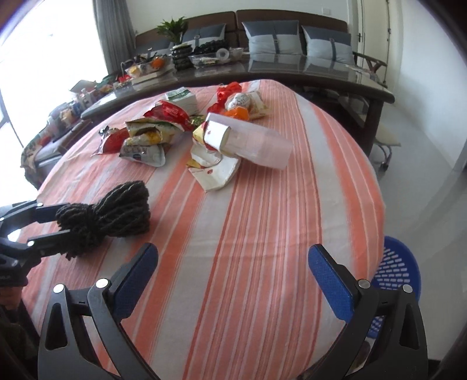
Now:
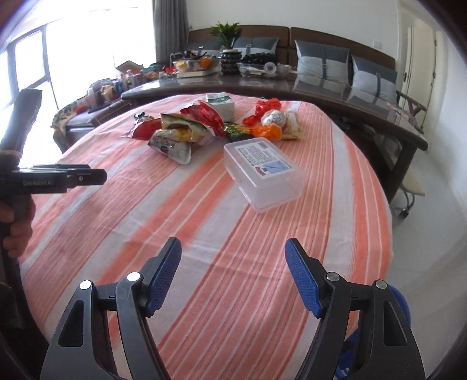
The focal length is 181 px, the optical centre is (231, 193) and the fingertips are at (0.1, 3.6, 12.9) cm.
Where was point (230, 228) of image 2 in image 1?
[223, 217]
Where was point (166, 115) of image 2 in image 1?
[131, 123]
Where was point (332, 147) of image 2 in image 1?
[301, 116]
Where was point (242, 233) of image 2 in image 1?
[236, 219]
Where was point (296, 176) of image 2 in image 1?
[273, 151]
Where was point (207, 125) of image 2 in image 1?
[174, 122]
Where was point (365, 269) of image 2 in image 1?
[363, 224]
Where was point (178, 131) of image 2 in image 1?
[147, 135]
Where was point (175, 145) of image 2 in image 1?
[147, 150]
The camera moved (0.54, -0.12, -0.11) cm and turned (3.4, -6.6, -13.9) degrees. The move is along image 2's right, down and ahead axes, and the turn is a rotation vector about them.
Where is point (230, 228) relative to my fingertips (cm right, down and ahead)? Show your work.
In image 1: (223, 217)
Lens distortion: small
With the camera's turn undone = (223, 217) rotated by (-3.4, 6.6, 13.9) degrees = (237, 228)
Disparity in x = 237 - 230 = 7 px, too small to triangulate
Estimated depth ~ 15.7 cm
Right of the camera = (x - centre x) * depth / focal length = (230 - 231) * 15.7 / 181 = -0.1 cm
Down from the camera = (y - centre y) * depth / focal length = (228 - 193) * 15.7 / 181 = 3.0 cm
From the fingertips = (right, down, depth) - fingertips = (-0.1, 3.0, 15.7) - (0.1, 3.6, 12.9) = (-0.2, -0.6, 2.8) cm
Between the fingers? no
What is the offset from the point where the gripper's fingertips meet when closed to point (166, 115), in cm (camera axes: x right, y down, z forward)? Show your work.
In image 1: (131, 123)
Lens distortion: too large to triangulate
Estimated depth ~ 22.3 cm
Right of the camera ~ -9.1 cm
Down from the camera ~ -10.8 cm
From the fingertips = (right, down, depth) - fingertips = (-9.1, -10.8, 22.3) - (0.1, 3.6, 12.9) = (-9.2, -14.4, 9.4) cm
Between the fingers? no
